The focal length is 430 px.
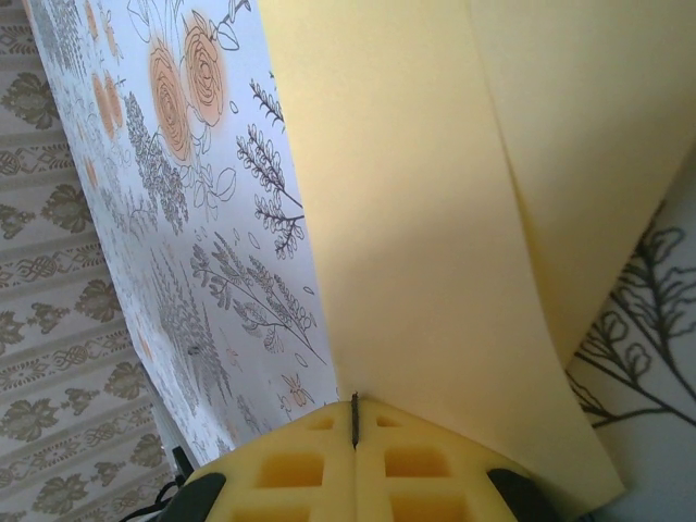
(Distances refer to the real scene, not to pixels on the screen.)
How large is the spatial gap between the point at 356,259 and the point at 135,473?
0.823 meters

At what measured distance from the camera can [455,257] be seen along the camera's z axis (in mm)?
63

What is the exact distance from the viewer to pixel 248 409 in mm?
188

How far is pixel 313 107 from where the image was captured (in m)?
0.079

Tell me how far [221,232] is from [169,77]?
0.183 feet

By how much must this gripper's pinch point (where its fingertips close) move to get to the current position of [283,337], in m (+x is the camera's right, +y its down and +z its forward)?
(-0.022, -0.012, 0.035)

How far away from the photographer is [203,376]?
250 mm

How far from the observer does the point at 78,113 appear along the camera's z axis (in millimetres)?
373

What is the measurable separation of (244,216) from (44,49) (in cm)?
49.8

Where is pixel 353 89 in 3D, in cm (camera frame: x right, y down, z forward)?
(0.0, -2.8, 6.9)

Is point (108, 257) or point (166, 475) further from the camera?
point (166, 475)

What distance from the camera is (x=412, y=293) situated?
0.072 meters

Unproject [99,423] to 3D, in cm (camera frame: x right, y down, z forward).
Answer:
(-40.1, 26.0, 66.9)

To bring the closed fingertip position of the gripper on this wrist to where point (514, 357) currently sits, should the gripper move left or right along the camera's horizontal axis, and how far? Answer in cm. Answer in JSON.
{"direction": "right", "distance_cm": 2.2}

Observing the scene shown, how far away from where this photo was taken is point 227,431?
240 mm

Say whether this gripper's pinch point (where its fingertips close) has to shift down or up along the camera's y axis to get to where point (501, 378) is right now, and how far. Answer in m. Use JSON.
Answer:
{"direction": "up", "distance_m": 0.018}

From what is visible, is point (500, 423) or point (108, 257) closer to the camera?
point (500, 423)

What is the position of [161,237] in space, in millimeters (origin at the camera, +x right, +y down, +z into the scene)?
(-105, -13, 233)

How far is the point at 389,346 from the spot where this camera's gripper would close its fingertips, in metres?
0.024

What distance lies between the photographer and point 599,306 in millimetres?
49

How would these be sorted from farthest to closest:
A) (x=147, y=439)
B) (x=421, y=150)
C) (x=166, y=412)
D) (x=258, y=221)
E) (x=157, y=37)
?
(x=147, y=439) > (x=166, y=412) > (x=157, y=37) > (x=258, y=221) > (x=421, y=150)

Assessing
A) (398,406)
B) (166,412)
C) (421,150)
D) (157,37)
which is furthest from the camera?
(166,412)

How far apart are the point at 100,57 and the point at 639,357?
276mm

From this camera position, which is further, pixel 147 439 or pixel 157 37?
pixel 147 439

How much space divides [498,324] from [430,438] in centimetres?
2.5

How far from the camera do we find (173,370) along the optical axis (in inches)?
13.78

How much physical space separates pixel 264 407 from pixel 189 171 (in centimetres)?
9.4
